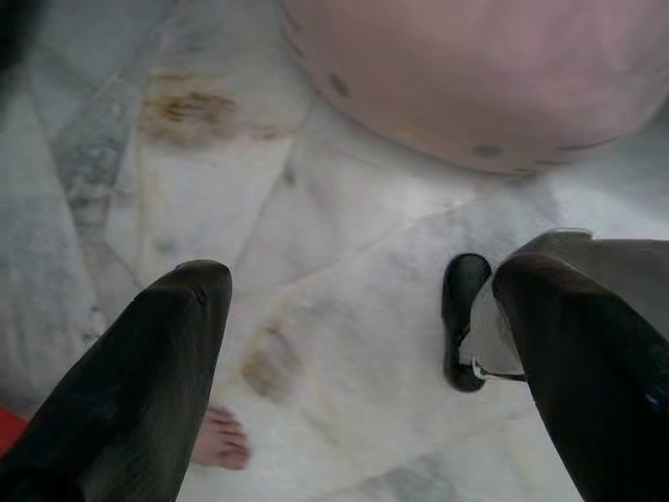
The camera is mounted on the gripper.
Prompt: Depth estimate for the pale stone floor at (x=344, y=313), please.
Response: 0.614 m

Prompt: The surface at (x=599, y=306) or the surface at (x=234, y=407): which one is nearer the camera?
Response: the surface at (x=599, y=306)

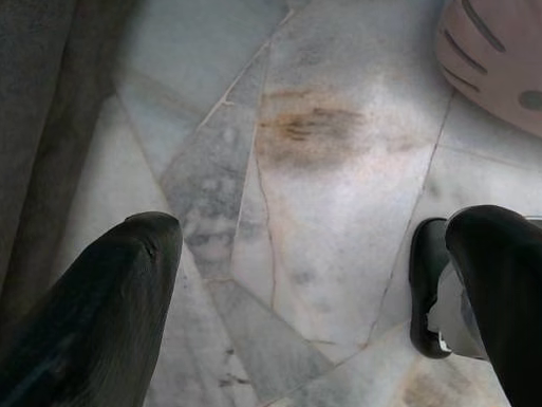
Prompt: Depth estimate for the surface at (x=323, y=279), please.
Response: 0.597 m

